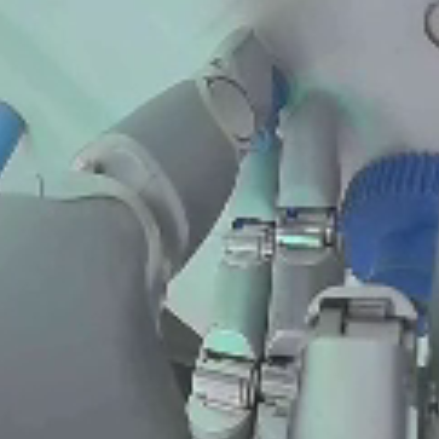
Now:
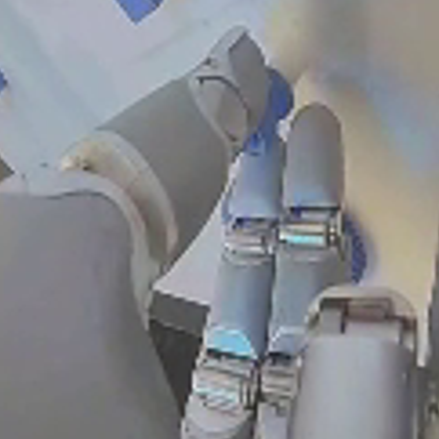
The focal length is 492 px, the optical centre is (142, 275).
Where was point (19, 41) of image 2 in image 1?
[38, 69]
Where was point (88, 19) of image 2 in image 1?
out of view
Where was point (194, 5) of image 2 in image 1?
out of view
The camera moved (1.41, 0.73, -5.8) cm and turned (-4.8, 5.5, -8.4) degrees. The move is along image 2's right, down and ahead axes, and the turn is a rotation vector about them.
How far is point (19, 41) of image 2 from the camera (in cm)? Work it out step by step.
In image 1: (38, 69)
Lens distortion: too large to triangulate
Estimated depth ≈ 22.0 cm
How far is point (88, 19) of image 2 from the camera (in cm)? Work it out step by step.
In image 1: out of view, so can't triangulate
Estimated depth ≈ 17.2 cm
